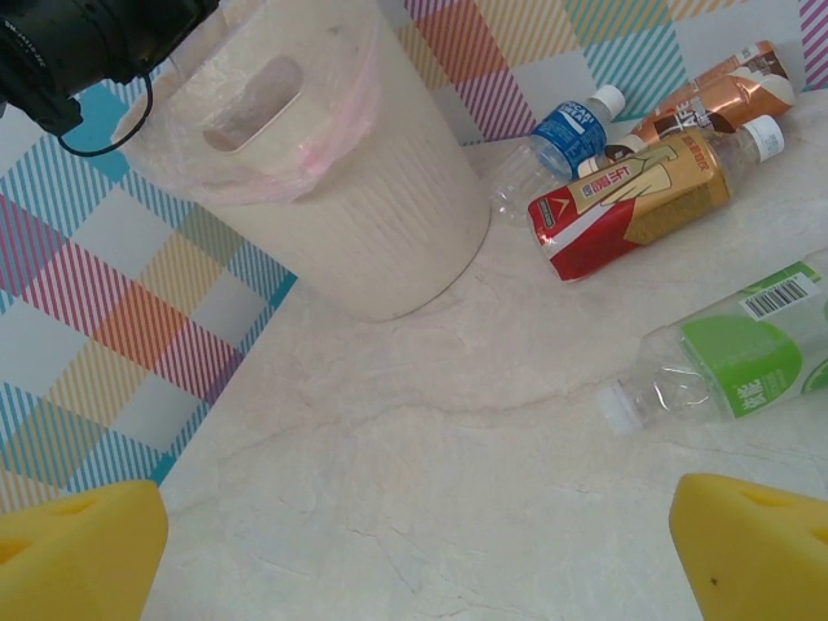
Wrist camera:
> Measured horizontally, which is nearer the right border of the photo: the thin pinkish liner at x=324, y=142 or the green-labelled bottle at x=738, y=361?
The green-labelled bottle
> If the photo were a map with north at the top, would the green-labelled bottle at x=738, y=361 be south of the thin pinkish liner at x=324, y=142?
Yes
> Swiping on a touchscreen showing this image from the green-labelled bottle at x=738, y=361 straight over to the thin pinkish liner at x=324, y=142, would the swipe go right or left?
Left
